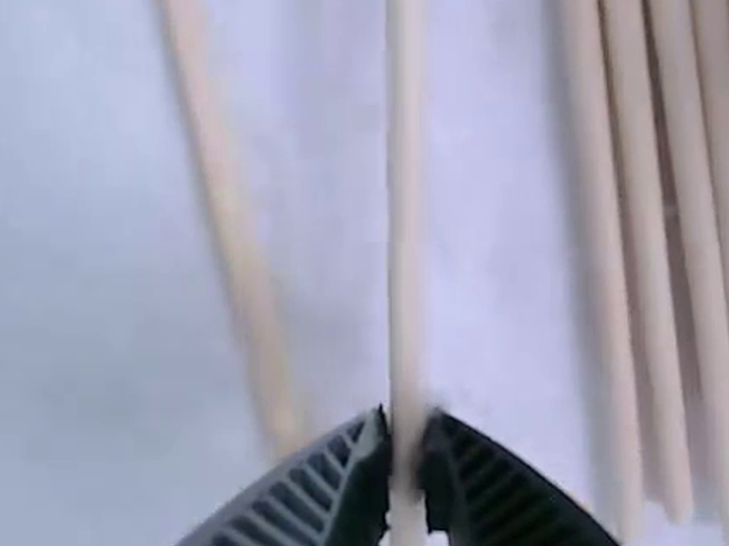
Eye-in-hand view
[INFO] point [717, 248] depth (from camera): 13.2 centimeters
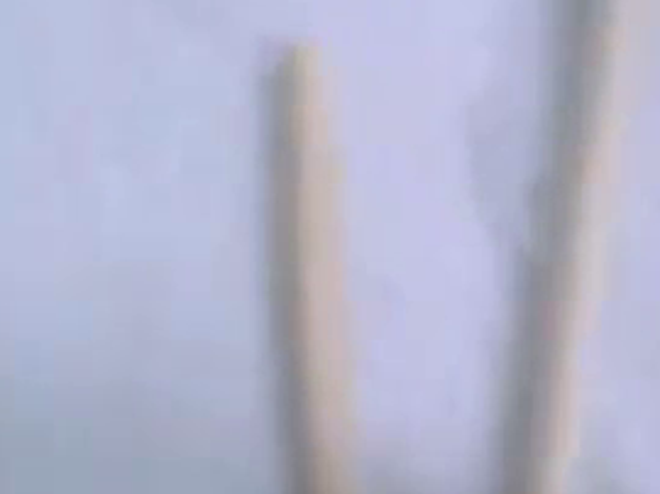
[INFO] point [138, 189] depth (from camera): 12.6 centimeters
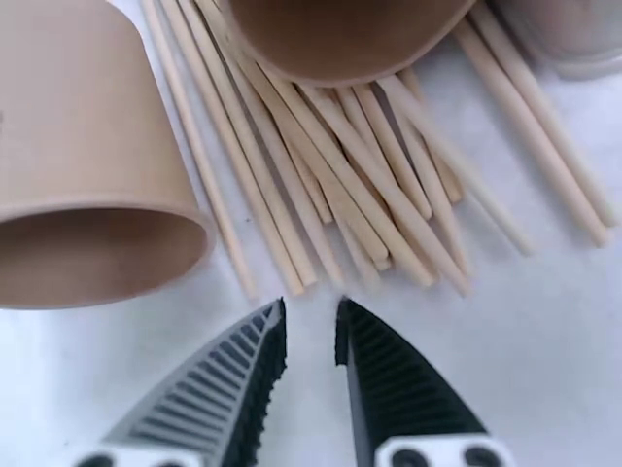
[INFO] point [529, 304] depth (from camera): 13.0 centimeters
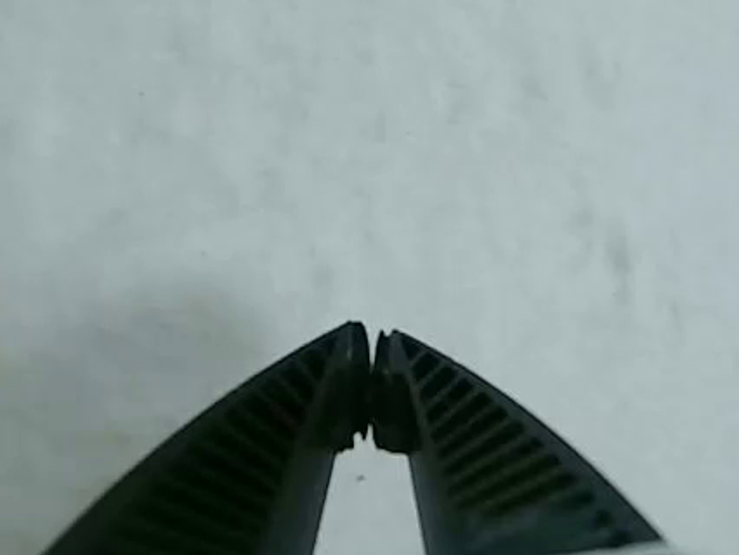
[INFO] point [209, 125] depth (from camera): 17.9 centimeters
